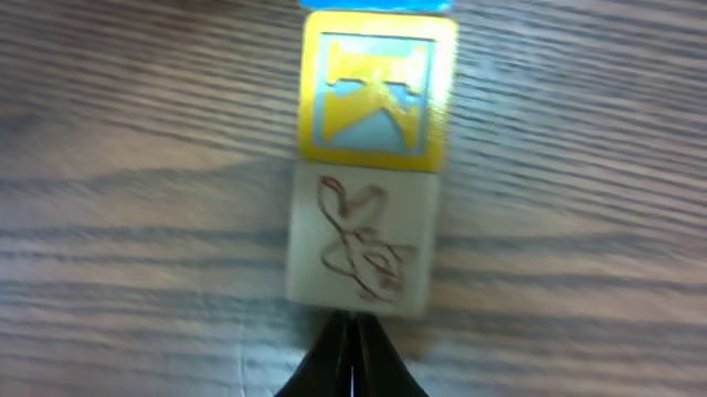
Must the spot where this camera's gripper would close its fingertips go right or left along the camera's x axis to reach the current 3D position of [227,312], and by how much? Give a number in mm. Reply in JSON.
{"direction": "left", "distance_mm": 38}

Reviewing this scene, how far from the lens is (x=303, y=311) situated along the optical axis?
0.109 meters

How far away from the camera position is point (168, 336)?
0.113 metres

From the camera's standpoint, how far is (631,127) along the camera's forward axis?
9.6 cm

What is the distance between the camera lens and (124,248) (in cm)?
11.2

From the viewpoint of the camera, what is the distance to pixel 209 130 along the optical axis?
0.106 metres

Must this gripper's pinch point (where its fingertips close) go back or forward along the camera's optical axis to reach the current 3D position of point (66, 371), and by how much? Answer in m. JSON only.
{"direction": "forward", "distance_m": 0.023}

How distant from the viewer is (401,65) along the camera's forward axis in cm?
7.8

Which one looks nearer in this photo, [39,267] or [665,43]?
[665,43]

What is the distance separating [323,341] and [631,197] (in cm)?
9.2

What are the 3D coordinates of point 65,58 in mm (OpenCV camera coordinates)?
(-87, -42, 108)

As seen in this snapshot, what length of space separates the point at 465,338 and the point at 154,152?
10.9 centimetres

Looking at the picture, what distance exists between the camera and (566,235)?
10.1 centimetres

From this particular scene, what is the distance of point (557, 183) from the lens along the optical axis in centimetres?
9.9

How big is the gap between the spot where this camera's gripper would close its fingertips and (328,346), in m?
0.025

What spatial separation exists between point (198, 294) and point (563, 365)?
0.366 ft

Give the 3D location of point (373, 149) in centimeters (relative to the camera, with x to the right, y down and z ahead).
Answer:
(0.6, -1.1, 8.4)

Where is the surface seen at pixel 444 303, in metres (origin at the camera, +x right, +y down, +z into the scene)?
(0.028, 0.031, 0.105)

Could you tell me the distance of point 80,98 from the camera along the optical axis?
0.357ft

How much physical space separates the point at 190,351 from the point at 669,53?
0.531 feet

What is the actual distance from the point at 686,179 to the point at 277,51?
11.8 cm

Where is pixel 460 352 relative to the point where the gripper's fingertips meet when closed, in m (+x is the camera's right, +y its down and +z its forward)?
(0.033, 0.011, 0.011)

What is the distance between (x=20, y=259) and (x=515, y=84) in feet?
0.531
